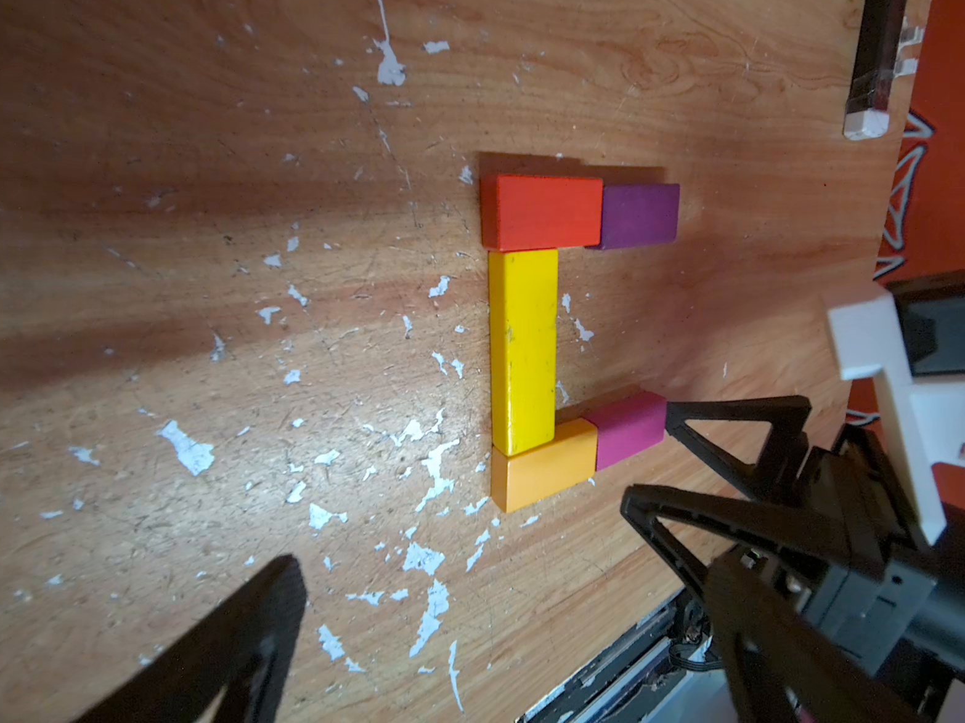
The displacement taking the orange block near (545, 473) to the yellow bar near (521, 348), expressed in the camera's left/right, up/down and forward/back, is 1.4 cm to the left, 6.1 cm up and 2.5 cm back.
To avoid the red block near (541, 210), the gripper should sidestep left.
The answer for where the red block near (541, 210) is vertically in the image relative to the orange block near (545, 473) is up.
